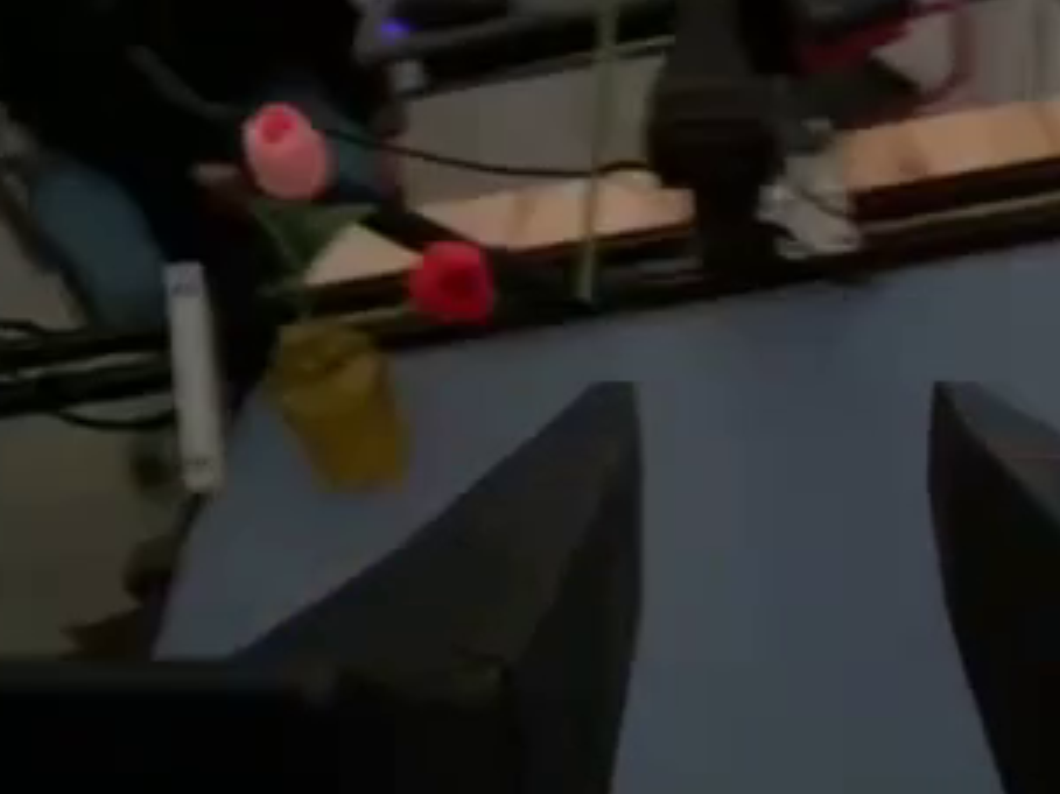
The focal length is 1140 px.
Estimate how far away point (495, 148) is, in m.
1.022
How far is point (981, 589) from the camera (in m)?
0.090
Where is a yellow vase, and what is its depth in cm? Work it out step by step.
Location: (330, 369)
Edge pixels: (310, 322), (366, 488)
Apparent size = √((366 − 310)² + (488 − 322)²) = 175 px
Actual size ≈ 11.1 cm
Distance from the camera = focal length × actual size ÷ apparent size = 1140 × 11.1 ÷ 175 = 72.3 cm
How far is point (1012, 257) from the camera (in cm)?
78.5
